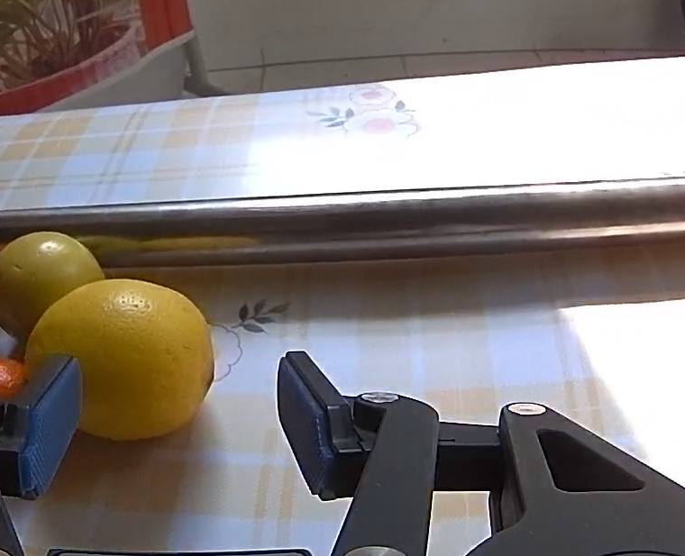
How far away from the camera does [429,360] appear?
0.247 m

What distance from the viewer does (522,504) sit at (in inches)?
2.96

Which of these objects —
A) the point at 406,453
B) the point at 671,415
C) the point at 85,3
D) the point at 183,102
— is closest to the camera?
the point at 406,453

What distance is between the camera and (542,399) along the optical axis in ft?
0.758

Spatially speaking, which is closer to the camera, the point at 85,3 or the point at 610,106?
the point at 610,106

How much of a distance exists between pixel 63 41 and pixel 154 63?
7.42 inches

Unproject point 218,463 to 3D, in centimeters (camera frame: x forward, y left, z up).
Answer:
(22.1, 4.0, -6.3)

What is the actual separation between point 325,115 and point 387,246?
0.427 ft

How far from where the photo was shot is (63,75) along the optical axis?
3.164 ft

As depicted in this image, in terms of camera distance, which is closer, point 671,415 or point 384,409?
point 384,409

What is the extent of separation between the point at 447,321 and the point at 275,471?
88mm

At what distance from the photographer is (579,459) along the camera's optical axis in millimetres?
87

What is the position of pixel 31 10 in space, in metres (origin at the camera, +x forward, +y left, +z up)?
(0.881, 0.457, 0.404)

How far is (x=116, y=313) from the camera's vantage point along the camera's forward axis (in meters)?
0.201

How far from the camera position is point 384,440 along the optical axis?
93mm

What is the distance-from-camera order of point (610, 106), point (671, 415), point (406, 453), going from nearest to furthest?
1. point (406, 453)
2. point (671, 415)
3. point (610, 106)

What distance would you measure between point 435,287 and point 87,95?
2.999 feet

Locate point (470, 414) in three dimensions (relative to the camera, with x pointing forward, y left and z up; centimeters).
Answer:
(22.9, -4.6, -4.7)

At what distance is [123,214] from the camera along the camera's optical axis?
0.271 metres

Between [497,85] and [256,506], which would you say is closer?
[256,506]

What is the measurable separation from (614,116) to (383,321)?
0.198 m

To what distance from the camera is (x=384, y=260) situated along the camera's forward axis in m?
0.283

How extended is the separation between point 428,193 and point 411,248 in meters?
0.023
